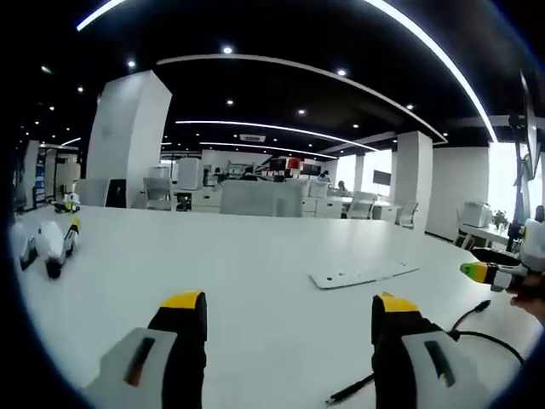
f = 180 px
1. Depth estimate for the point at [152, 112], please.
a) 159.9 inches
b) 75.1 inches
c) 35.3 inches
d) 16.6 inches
b)
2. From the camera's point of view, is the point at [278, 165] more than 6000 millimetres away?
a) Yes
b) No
b)
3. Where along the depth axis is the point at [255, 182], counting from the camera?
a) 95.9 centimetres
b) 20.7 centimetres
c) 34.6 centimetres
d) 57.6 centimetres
a)
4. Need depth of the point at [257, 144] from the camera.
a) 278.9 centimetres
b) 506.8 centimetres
b)
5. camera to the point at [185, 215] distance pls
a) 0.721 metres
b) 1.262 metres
a)
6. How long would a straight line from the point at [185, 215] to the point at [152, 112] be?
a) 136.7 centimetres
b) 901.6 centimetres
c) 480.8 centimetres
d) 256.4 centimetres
d)
